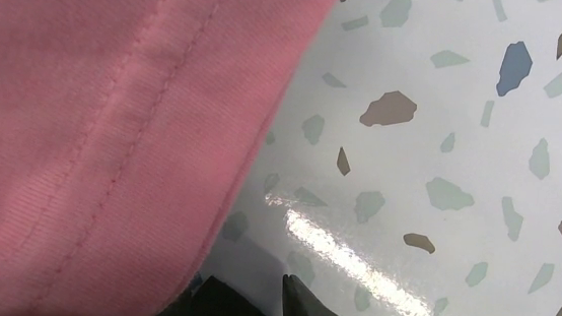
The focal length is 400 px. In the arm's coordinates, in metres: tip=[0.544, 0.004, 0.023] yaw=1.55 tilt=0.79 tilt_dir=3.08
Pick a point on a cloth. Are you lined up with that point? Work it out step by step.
Cloth: pixel (100, 105)
Where the gripper would land if lowered straight down: (235, 278)
Offset right in the picture ≈ -0.020 m
Offset up in the picture ≈ 0.046 m
Picture right, in the arm's axes = (cos(yaw), sin(yaw)) = (cos(1.55), sin(1.55)) = (0.021, 1.000)
Picture up, in the arm's axes = (-sin(yaw), cos(yaw)) = (-1.000, 0.021)
Move = offset right × picture right + offset up × picture up = -0.020 × (0.021, 1.000) + 0.046 × (-1.000, 0.021) = (-0.046, -0.019) m
Target = tip + move = (0.544, 0.004) + (-0.046, -0.019) = (0.498, -0.015) m
Distance to move = √((-0.046)² + (-0.019)²) = 0.050 m
Lined up (within 0.02 m)? 0.050 ≥ 0.02, so no
